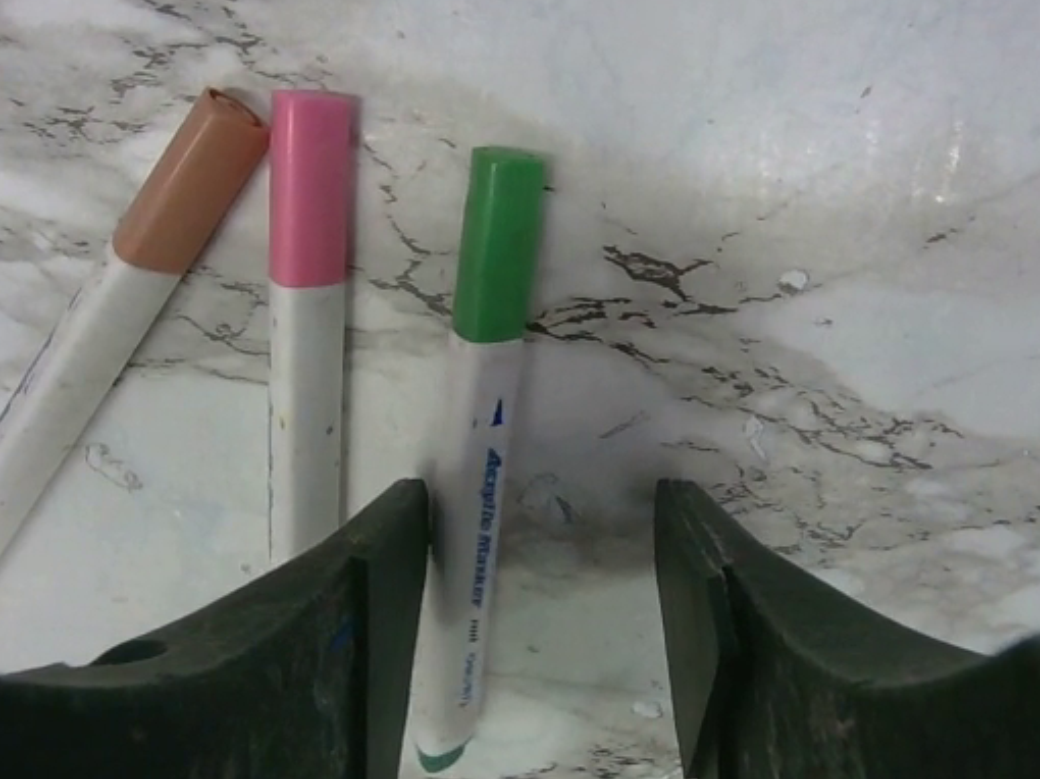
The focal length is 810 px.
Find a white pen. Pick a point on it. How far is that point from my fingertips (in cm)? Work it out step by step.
Where the fingertips would meet: pixel (541, 494), depth ≈ 14.9 cm
White pen: pixel (310, 121), depth ≈ 12.3 cm
Ahead = object depth - fingertip depth = 12.3 - 14.9 = -2.6 cm
Right of the fingertips ≈ -3.5 cm
Down from the fingertips ≈ -6.1 cm
Distance = √(ahead² + right² + down²) = √((-2.6)² + (-3.5)² + (-6.1)²) = 7.5 cm
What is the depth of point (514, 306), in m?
0.135
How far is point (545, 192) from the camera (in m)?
0.134
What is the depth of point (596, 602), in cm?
16.0
